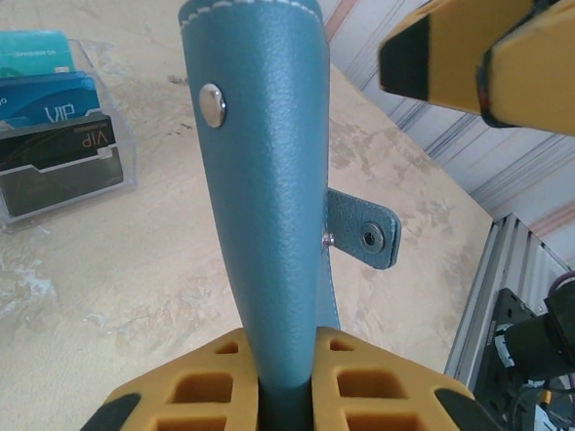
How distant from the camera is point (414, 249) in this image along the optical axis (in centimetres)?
48.7

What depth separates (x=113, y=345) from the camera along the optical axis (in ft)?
0.850

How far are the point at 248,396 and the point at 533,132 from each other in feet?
2.311

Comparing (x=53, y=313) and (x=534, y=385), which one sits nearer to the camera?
(x=53, y=313)

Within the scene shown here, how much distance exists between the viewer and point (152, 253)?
31.0 centimetres

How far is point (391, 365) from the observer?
2.82 inches

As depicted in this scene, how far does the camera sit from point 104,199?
0.314 metres

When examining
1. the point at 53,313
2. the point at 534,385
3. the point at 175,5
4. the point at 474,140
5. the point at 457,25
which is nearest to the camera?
the point at 457,25

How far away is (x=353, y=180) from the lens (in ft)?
1.654

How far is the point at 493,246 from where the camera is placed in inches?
23.55

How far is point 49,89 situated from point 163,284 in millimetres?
171

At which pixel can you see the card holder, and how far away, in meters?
[264,171], 0.056 meters

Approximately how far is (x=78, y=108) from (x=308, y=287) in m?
0.303

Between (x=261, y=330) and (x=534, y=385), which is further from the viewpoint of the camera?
(x=534, y=385)

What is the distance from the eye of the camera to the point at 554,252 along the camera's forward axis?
68.1 centimetres

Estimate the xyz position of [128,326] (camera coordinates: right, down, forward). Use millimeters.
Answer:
(-114, 79, 271)

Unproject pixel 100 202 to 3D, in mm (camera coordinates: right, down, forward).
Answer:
(-155, -11, 311)

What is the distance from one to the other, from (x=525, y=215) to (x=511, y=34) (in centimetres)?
71.3
